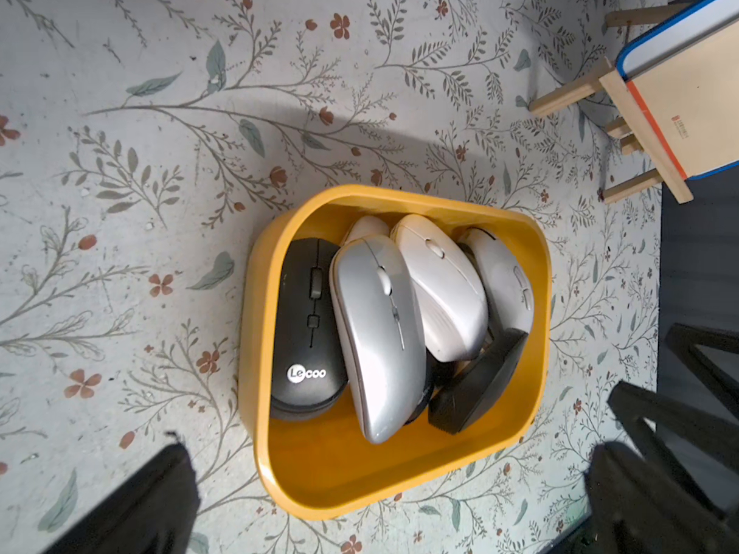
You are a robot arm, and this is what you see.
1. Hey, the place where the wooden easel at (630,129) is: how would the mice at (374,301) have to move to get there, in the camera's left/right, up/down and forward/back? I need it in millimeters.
Right: 258 mm, then up: 134 mm, then forward: 205 mm
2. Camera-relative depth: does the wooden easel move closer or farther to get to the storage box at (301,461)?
Closer
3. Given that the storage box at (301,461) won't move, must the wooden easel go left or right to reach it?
Left
